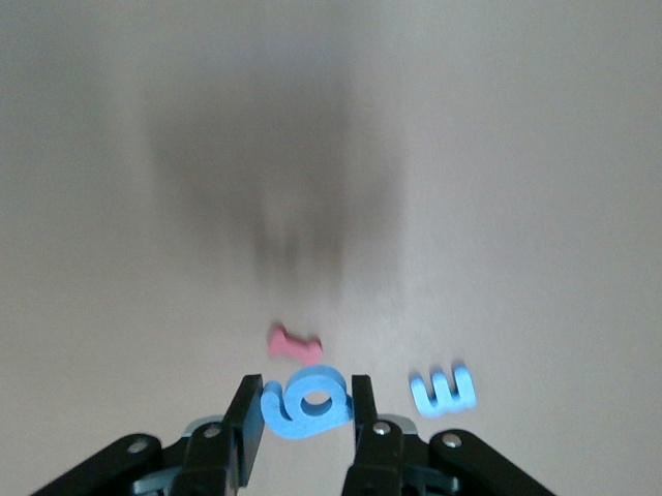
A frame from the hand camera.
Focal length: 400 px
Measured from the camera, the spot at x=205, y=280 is 9.6 in away.
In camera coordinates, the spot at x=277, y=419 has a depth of 5.9 in.
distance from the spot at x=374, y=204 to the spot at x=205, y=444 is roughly 6.3 in
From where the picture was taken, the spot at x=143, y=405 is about 10.1 in away.
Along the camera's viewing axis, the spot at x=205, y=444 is 4.3 in out.
